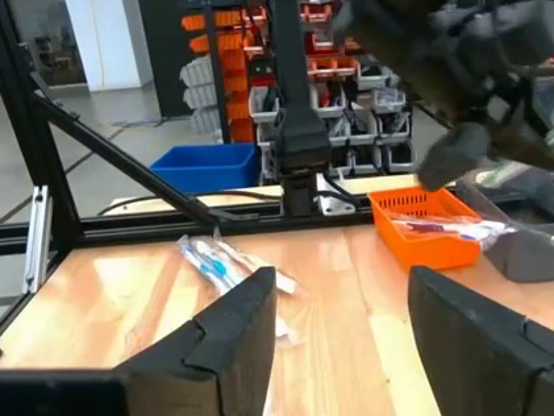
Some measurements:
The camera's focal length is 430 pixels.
How far are the orange bin at (440, 224) and the surface at (109, 129) from each other?
A. 601.3 centimetres
B. 424.2 centimetres
C. 299.3 centimetres
-> B. 424.2 centimetres
Estimate the true distance between the surface at (324, 299) and the surface at (125, 325).
A. 15.9 centimetres
B. 22.8 centimetres
-> B. 22.8 centimetres
Estimate the true distance between the surface at (488, 315) and the surface at (458, 402). (Unit: centimetres)
-> 1.8 centimetres
